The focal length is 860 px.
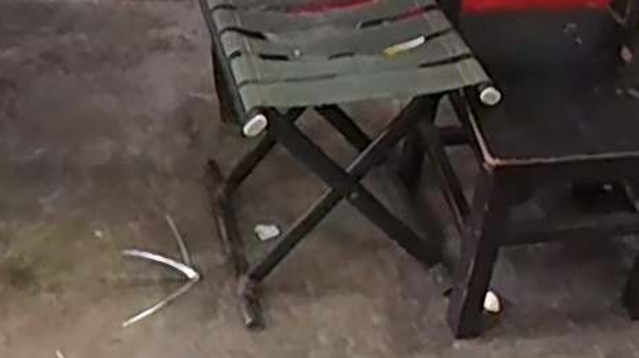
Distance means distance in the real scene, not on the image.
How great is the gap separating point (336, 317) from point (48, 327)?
1.207 ft

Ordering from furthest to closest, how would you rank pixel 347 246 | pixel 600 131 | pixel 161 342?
1. pixel 347 246
2. pixel 161 342
3. pixel 600 131

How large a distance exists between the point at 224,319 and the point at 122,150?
38.4cm

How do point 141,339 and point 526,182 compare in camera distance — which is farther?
point 526,182

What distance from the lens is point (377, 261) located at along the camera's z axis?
1.168m

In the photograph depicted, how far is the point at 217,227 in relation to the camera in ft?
3.963

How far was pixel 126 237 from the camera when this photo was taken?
3.913 feet

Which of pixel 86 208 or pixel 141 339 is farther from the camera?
pixel 86 208

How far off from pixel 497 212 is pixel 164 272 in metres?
0.460

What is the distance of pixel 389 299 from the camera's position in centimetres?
112.2

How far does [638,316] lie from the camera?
1.101 meters

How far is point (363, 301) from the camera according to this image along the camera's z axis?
111.7 centimetres

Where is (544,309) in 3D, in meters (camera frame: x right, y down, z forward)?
(0.292, 0.170, 1.115)

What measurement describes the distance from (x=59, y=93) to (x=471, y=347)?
0.824 metres

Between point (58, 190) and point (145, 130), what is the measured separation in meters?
0.184

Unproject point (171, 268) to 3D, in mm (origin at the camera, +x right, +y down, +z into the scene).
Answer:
(-201, 121, 1149)

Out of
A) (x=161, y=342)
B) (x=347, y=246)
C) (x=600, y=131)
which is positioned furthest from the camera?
(x=347, y=246)

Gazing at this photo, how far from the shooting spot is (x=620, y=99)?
3.178 ft

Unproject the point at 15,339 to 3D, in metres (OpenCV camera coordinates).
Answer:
(-0.381, 0.201, 1.056)

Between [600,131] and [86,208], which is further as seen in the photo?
[86,208]

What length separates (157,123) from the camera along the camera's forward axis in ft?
4.574

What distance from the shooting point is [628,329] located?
1087mm

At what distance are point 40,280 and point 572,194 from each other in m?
0.751
